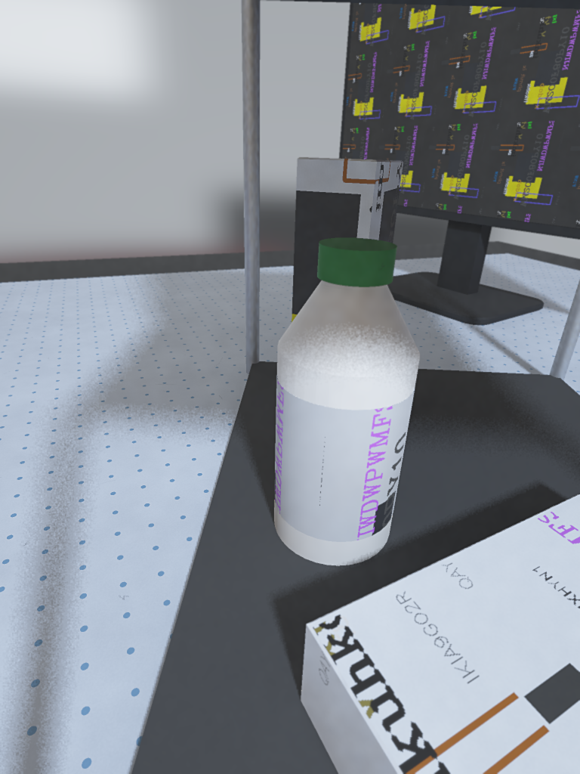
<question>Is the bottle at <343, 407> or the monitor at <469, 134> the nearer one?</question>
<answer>bottle</answer>
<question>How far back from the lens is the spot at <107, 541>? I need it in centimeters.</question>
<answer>23.5</answer>
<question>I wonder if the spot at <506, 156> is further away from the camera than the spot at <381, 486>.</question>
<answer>yes</answer>
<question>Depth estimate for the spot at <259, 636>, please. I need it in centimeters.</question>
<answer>18.0</answer>
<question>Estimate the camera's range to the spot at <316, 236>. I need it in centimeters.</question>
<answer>23.2</answer>
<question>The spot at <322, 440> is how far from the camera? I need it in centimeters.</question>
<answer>18.3</answer>
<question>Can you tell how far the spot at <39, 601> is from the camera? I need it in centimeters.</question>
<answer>20.3</answer>
